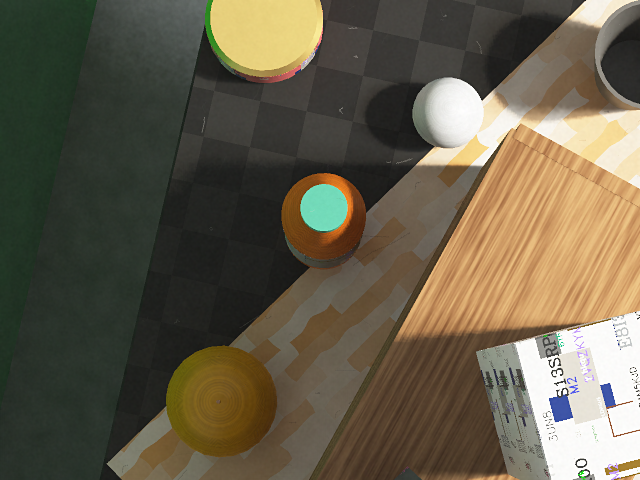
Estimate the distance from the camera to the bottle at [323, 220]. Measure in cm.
113 centimetres
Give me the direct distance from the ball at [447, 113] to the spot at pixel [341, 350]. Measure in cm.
19 centimetres
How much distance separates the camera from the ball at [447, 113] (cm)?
126 centimetres
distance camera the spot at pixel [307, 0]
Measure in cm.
128 centimetres
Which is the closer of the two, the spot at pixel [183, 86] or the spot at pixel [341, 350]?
the spot at pixel [341, 350]
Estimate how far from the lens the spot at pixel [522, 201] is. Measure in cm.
109 centimetres
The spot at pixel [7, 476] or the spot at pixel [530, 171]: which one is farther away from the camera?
the spot at pixel [7, 476]
